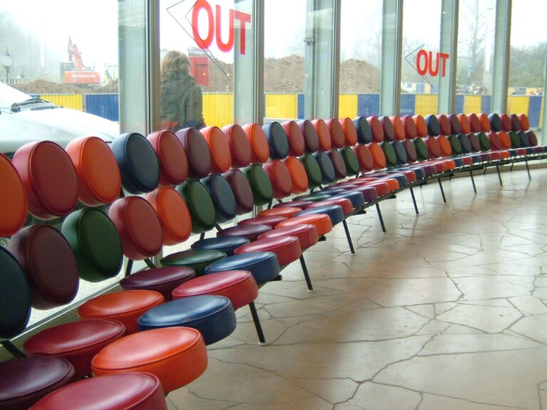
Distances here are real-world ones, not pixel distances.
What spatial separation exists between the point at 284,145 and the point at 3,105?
8.05 ft

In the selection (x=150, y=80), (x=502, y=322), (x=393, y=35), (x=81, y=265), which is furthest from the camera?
(x=393, y=35)

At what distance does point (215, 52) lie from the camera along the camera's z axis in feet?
17.1

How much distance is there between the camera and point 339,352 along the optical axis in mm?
2988

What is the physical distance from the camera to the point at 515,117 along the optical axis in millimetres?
9766

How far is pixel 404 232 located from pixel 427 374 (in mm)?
3170

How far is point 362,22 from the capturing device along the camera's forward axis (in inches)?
316

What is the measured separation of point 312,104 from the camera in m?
7.13

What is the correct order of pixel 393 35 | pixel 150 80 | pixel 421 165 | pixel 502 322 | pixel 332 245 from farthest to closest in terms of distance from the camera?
pixel 393 35 > pixel 421 165 > pixel 332 245 > pixel 150 80 > pixel 502 322

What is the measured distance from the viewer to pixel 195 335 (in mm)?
1979

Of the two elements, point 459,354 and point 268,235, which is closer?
point 459,354

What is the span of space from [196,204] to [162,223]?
42cm

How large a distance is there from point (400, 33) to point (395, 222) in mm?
3476

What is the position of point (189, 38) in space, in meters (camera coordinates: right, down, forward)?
(-0.66, -1.32, 4.82)

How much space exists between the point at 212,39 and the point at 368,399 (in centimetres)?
357

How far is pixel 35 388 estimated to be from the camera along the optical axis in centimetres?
169

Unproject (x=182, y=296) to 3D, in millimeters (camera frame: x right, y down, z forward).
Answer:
(-375, 378, 2521)

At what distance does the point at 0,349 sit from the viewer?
2.78 meters

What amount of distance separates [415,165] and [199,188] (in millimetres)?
3878

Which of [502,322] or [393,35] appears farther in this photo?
[393,35]

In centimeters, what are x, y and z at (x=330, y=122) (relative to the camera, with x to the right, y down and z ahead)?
(57, -81, 601)

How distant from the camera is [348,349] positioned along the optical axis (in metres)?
3.03
